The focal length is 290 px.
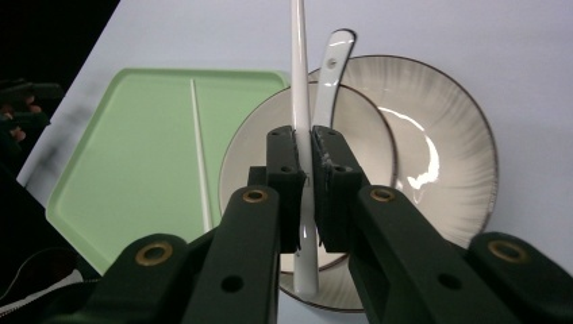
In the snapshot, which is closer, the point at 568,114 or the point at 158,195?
the point at 568,114

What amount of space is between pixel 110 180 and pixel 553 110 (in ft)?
1.544

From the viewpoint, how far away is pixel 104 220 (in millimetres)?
380

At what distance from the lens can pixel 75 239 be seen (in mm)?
388

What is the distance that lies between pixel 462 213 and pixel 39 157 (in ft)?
2.364

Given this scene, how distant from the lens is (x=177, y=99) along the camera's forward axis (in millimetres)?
390

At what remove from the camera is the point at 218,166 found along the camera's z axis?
0.998ft

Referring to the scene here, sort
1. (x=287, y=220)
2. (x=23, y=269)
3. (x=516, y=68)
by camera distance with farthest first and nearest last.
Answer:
(x=23, y=269)
(x=516, y=68)
(x=287, y=220)

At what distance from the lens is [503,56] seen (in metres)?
0.204

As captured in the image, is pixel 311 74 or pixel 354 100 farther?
pixel 311 74

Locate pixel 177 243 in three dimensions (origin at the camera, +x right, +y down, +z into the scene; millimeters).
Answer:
(-23, 17, 62)

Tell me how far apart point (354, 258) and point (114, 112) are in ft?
1.652

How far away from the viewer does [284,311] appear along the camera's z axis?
21.5 cm

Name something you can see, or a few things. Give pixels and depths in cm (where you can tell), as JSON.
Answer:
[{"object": "striped plate", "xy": [460, 147], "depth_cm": 18.6}, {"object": "white spoon", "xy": [334, 61], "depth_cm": 17.1}, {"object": "white chopstick", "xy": [300, 66]}, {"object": "white bowl", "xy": [257, 162]}, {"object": "green tray", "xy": [134, 147], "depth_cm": 40.2}]

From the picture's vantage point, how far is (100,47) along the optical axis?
61.8 cm

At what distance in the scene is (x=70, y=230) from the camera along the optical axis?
0.410m

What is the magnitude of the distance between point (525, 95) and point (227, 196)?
205 millimetres

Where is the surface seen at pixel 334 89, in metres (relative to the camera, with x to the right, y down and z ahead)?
(0.028, -0.042, 0.171)
